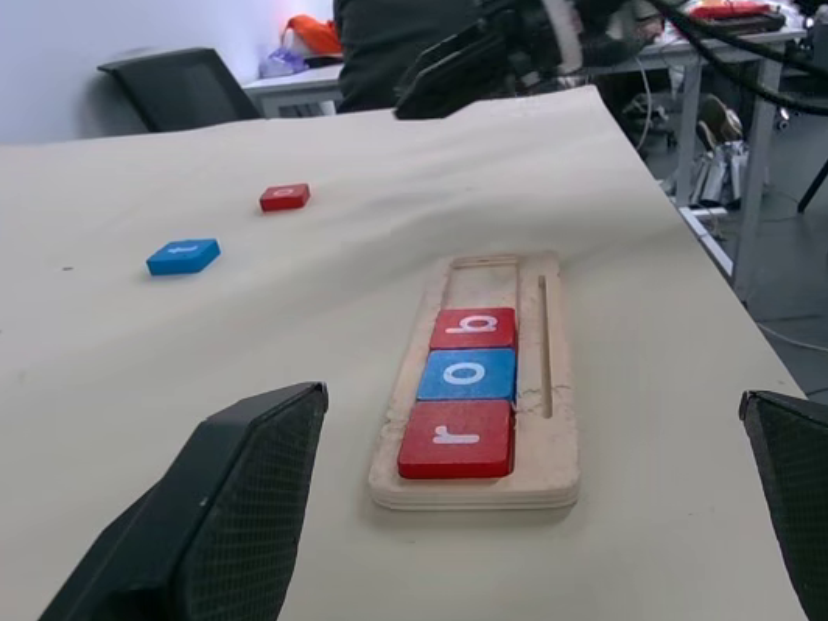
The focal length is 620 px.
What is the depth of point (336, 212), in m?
0.417
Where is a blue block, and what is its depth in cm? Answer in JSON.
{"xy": [456, 374], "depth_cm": 20.3}
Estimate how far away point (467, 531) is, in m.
0.169
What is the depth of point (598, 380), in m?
0.227
